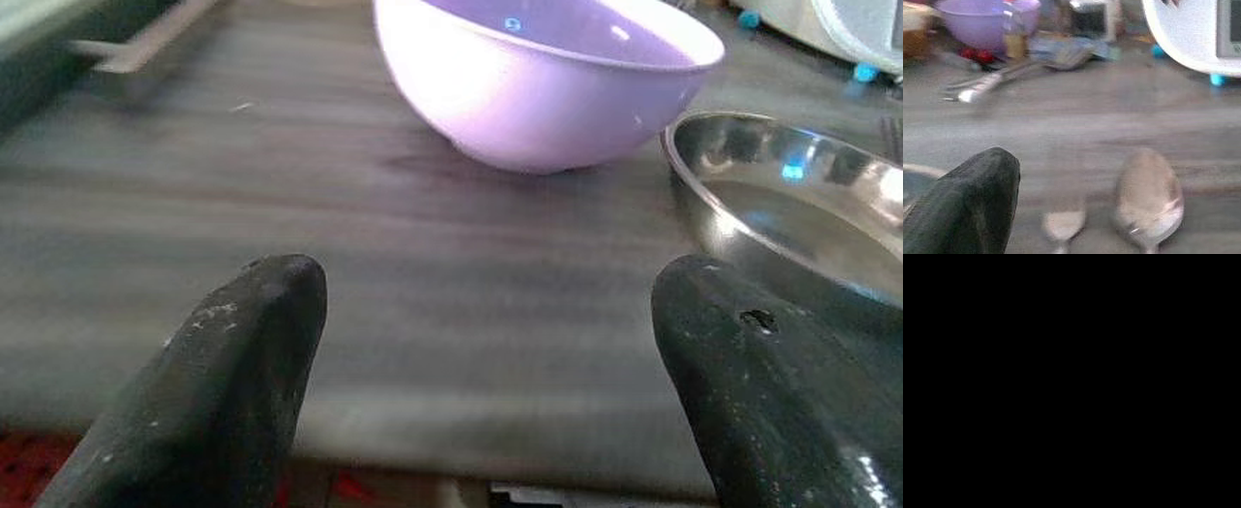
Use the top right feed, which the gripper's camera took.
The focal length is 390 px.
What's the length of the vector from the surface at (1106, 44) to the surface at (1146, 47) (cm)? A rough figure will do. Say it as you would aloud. Six centimetres.
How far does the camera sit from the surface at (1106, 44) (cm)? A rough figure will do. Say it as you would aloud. Fifty-six centimetres.
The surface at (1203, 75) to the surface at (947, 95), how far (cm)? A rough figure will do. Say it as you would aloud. Twenty-nine centimetres.
